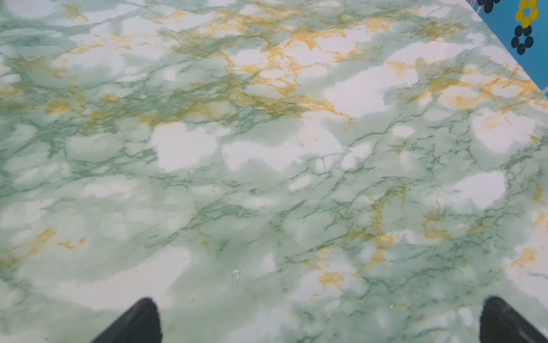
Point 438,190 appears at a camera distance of 21 centimeters.
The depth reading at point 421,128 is 24 centimeters.
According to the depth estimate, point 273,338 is 17 centimeters from the camera.
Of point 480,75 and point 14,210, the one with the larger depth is point 480,75.
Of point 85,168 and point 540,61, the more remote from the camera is point 540,61.
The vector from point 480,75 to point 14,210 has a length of 35 centimeters.
